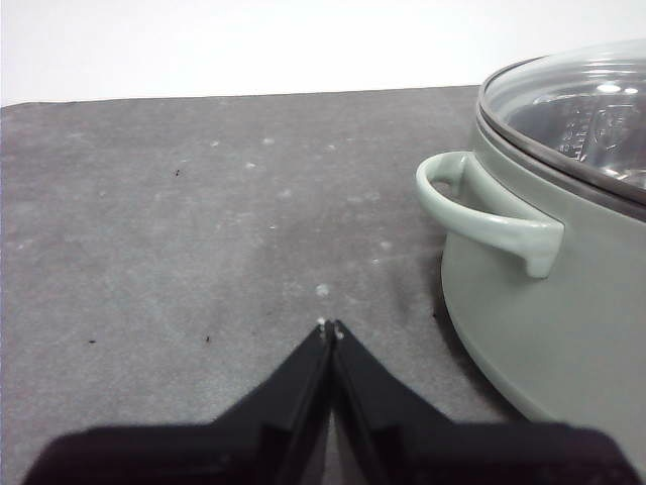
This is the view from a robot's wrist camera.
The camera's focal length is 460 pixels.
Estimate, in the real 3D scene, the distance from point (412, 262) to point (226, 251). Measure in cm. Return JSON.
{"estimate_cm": 14.8}
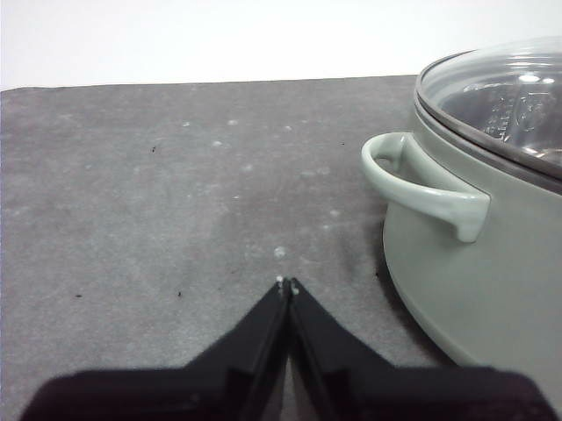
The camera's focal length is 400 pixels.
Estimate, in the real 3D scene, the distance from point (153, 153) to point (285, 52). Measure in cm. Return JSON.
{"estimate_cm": 34.0}
